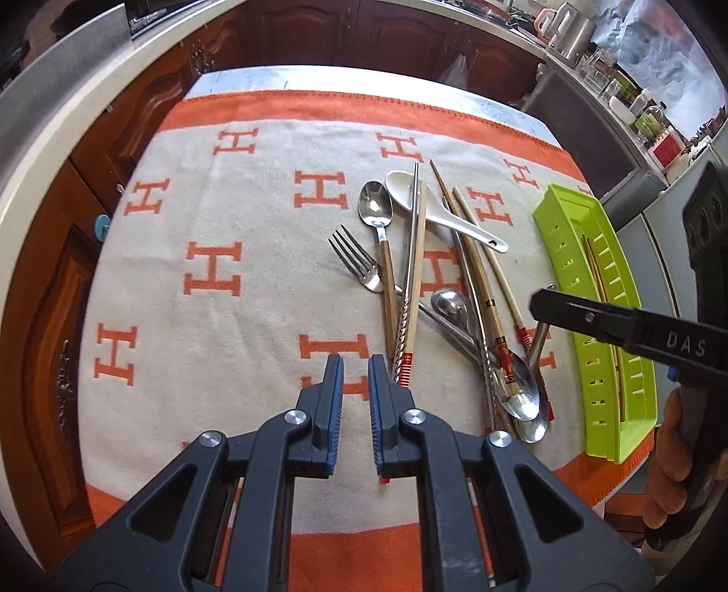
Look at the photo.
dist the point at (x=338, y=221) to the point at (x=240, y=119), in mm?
186 mm
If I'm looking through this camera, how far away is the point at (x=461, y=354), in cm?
19.5 cm
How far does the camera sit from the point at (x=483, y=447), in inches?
2.6 in
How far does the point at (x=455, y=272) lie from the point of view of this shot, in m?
0.222 m
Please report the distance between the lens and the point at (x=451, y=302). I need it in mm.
209 mm
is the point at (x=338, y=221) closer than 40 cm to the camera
Yes
